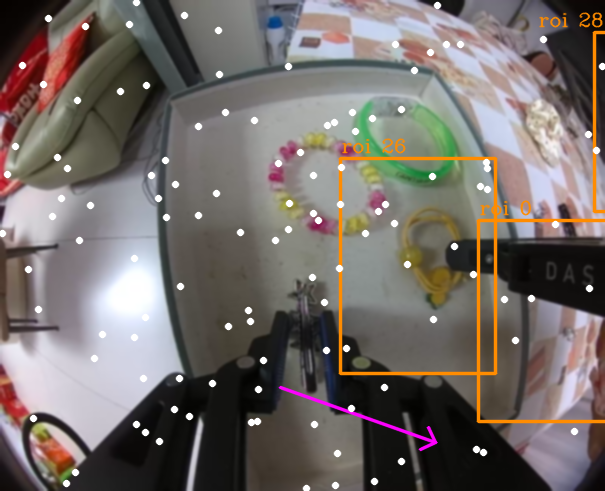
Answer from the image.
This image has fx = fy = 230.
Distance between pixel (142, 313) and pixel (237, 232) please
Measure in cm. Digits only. 82.1
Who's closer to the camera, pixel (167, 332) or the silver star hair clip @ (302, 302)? silver star hair clip @ (302, 302)
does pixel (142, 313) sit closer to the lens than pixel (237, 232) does nope
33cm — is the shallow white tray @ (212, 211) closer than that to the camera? yep
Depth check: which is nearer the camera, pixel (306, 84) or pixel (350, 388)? pixel (350, 388)
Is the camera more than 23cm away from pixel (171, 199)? nope
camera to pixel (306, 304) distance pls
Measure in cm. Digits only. 12.8
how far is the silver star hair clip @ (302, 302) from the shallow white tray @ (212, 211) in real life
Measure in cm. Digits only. 8.1
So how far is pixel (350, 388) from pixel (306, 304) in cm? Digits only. 6.5
